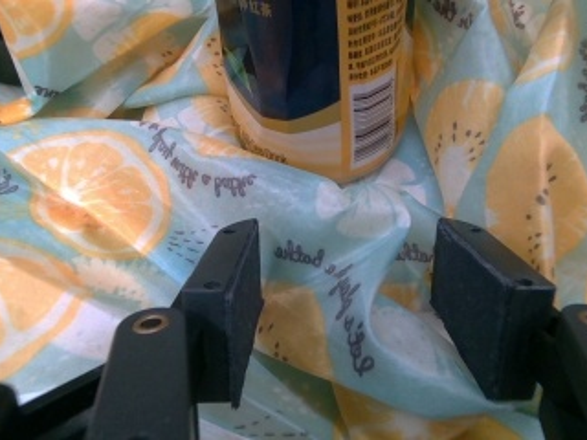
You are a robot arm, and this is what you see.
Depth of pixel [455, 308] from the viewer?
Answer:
approximately 80 mm
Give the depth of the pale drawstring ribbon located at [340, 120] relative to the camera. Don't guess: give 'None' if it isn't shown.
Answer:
None
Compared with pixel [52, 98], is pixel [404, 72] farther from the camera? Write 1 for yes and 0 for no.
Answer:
0
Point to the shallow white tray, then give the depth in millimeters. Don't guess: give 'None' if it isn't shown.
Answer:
None
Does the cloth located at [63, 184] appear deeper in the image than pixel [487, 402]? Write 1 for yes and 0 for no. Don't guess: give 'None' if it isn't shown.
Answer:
1
